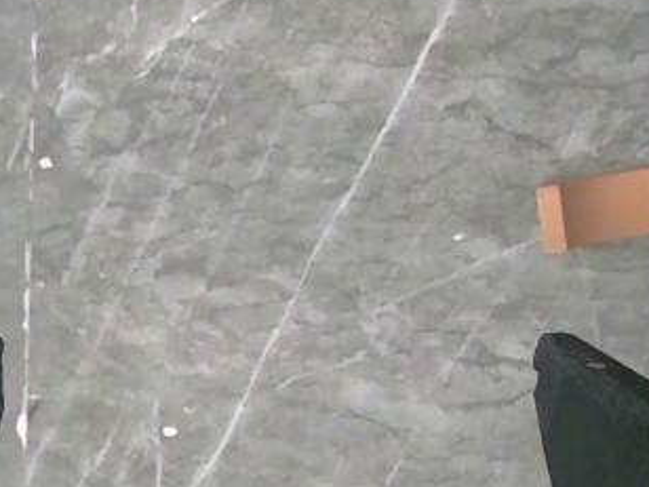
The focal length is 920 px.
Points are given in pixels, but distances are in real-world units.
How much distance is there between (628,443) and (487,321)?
0.275m

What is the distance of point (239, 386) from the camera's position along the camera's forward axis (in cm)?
42.5

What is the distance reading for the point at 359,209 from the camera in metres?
0.390

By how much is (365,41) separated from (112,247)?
0.515 ft

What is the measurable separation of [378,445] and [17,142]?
8.86 inches

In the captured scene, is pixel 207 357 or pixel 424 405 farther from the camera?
pixel 207 357

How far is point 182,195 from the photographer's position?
417 mm

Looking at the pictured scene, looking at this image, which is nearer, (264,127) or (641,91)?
(641,91)

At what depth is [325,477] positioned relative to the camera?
418 millimetres

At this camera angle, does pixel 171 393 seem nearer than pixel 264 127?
No

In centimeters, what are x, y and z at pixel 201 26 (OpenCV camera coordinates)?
(-5.4, -9.5, 39.9)

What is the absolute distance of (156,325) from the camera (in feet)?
1.425

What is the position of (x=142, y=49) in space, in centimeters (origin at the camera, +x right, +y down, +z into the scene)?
(-8.3, -8.8, 41.1)

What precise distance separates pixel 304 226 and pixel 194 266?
0.058 metres

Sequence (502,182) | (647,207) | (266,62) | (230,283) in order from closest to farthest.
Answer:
(647,207) < (502,182) < (266,62) < (230,283)

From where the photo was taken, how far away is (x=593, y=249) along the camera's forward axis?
36.1 centimetres

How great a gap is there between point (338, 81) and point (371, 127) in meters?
0.024

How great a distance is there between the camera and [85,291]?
0.445 meters

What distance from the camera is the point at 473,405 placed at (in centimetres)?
38.9

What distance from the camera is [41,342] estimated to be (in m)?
0.459

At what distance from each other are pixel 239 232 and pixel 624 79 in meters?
0.174

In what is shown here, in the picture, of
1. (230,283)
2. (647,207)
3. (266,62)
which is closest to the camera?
(647,207)

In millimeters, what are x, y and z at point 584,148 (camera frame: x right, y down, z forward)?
(100, -37, 355)
